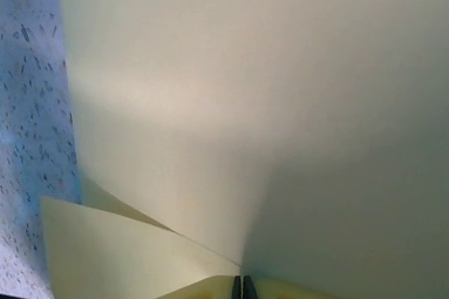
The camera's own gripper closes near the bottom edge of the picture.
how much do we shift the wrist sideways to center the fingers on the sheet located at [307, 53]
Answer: right 0.9 centimetres
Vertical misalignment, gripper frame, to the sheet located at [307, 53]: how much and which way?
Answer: up 5.1 centimetres
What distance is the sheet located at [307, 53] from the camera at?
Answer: 7.0 centimetres
